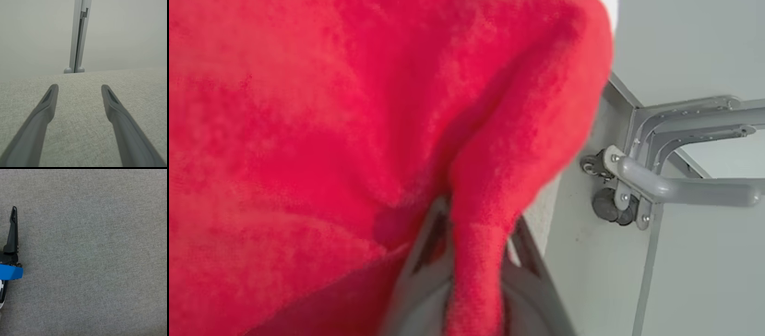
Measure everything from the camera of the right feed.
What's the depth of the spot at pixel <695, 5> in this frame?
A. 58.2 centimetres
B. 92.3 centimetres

A.

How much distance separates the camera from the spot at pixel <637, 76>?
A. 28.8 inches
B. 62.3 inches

A.

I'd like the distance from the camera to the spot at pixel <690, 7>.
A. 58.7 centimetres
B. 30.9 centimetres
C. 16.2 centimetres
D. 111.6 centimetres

A.

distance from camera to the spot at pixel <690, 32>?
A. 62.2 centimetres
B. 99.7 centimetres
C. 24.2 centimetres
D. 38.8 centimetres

A.

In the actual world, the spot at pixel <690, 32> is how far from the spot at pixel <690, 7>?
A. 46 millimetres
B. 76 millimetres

A.

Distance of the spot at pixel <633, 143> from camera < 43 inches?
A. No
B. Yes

B.

